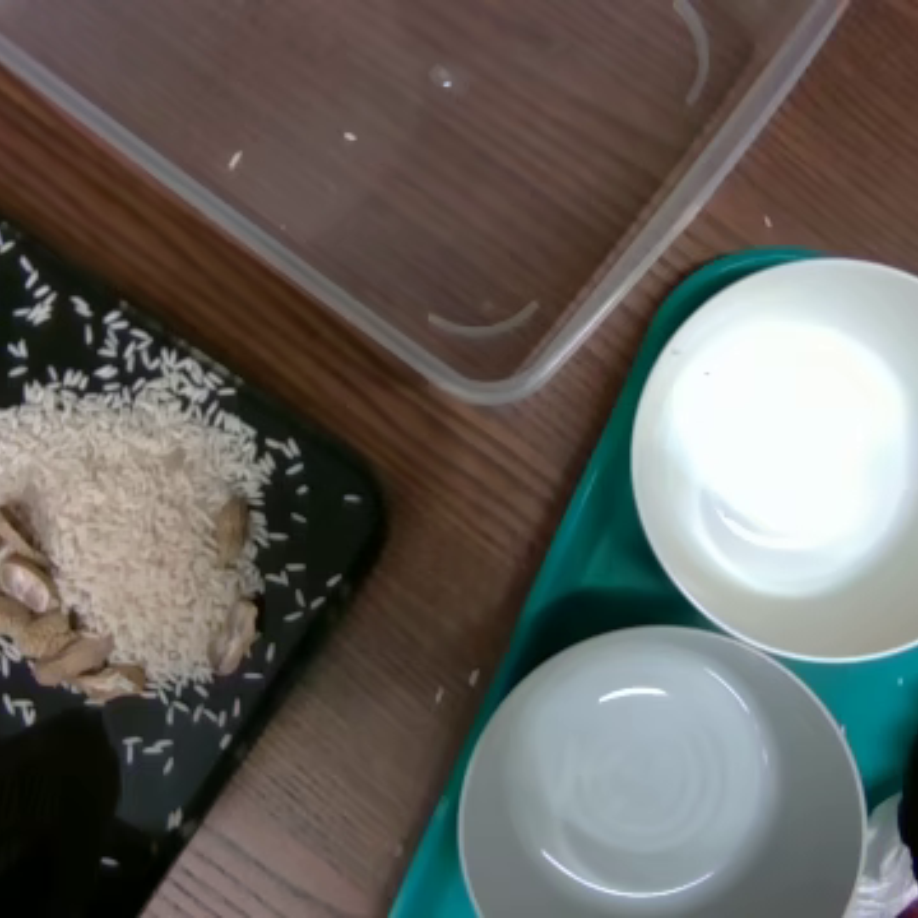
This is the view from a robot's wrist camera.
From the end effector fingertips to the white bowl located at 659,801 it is 21 centimeters.
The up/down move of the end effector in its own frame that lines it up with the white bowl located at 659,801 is 16 centimeters down.
